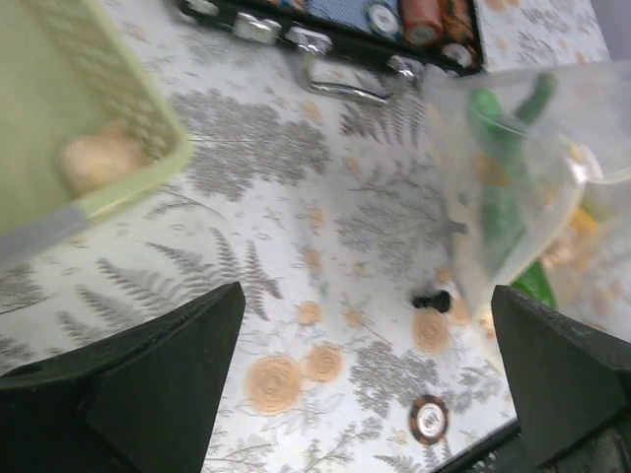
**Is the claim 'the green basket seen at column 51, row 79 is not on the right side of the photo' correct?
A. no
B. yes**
B

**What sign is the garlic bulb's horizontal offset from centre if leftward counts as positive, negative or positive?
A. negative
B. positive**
B

